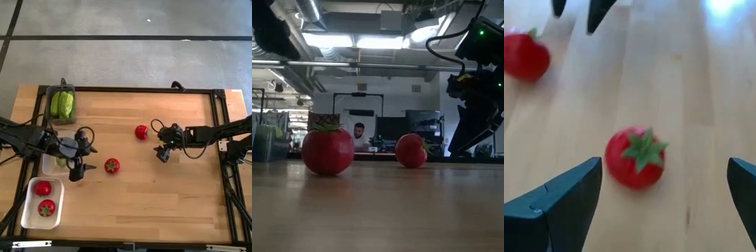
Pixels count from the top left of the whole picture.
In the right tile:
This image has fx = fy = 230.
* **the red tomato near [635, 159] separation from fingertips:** 130 mm
